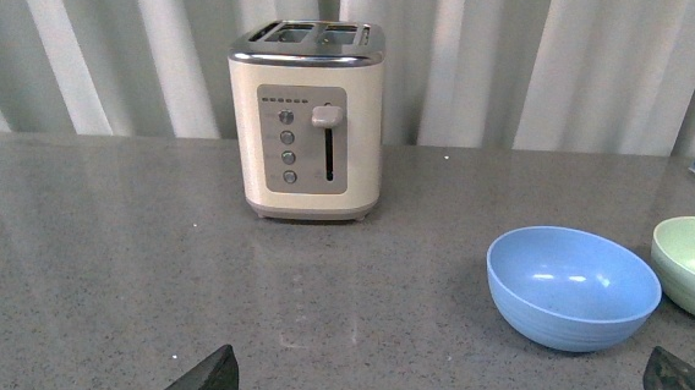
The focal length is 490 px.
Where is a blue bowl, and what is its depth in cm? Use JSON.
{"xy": [567, 285], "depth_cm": 43.9}
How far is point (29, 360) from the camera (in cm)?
35.6
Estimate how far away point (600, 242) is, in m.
0.43
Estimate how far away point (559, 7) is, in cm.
65.9
